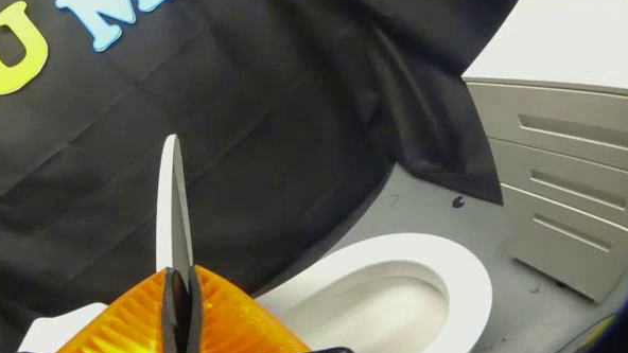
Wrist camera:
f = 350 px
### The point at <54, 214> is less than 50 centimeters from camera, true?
no

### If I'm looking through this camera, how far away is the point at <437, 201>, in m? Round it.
Looks like 1.03 meters.

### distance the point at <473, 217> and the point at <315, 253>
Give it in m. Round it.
About 0.55 meters.

